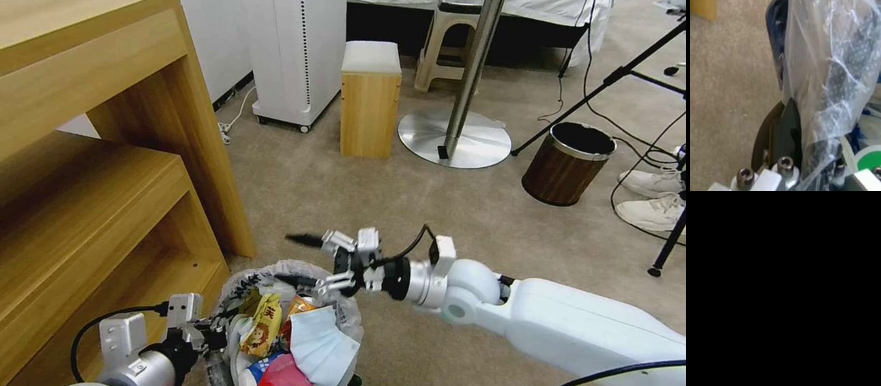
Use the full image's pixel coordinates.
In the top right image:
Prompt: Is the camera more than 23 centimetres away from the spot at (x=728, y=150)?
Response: Yes.

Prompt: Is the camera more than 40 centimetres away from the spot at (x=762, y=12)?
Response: Yes.

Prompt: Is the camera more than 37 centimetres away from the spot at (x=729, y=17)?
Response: Yes.

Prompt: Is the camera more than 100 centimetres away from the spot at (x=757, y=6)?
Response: No.

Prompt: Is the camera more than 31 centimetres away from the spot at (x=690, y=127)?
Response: Yes.

